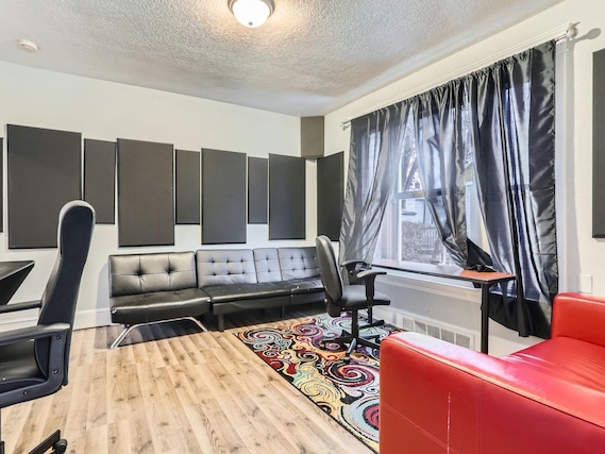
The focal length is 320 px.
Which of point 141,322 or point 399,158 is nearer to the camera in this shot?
point 141,322

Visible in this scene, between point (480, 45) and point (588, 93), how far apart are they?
97 cm

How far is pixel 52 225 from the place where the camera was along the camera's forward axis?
3.13 metres

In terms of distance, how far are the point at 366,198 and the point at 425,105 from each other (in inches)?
44.7

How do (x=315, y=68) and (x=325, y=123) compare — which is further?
(x=325, y=123)

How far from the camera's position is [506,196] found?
241 cm

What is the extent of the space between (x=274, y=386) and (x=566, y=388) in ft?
5.73

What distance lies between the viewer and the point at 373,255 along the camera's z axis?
12.1 ft

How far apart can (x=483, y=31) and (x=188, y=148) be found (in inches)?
125

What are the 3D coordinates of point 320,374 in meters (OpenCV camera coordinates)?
(0.13, 1.09, 2.35)

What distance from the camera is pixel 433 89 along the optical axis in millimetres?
2983

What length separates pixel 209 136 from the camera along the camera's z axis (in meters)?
3.97

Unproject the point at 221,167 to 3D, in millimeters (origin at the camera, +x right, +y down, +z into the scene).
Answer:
(-1035, -759, 4007)

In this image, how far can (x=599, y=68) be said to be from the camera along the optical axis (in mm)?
2069

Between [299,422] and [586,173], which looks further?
[586,173]

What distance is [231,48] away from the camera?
270 centimetres

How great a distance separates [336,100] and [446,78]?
1.44 metres

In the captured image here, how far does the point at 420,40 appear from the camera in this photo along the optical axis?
8.83ft

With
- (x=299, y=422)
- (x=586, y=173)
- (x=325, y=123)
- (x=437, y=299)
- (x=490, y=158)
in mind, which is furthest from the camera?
(x=325, y=123)

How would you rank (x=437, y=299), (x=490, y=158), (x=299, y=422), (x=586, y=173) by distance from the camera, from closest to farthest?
(x=299, y=422), (x=586, y=173), (x=490, y=158), (x=437, y=299)

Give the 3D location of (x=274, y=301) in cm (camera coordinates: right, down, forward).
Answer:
(-31, 81, 345)

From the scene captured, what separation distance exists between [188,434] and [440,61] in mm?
3569

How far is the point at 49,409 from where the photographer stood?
73.4 inches
